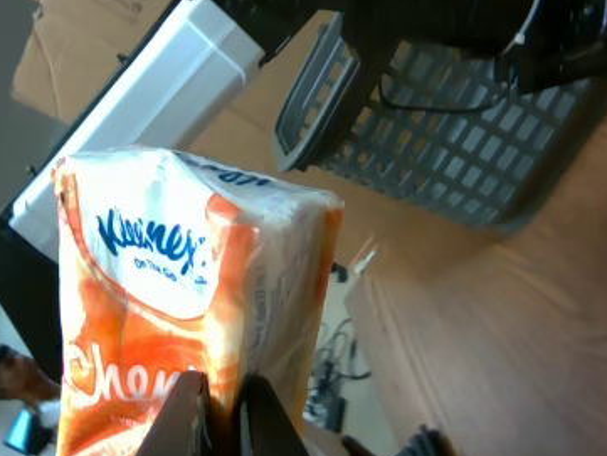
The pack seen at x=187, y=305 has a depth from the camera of 4 inches.
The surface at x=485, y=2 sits 12 inches from the camera.
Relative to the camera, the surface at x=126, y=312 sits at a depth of 4 inches.
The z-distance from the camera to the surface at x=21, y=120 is 144 inches.
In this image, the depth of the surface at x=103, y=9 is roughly 33 inches.
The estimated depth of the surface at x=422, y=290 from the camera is 30 inches.
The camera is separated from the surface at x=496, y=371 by 23 inches.
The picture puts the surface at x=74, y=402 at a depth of 4 inches.
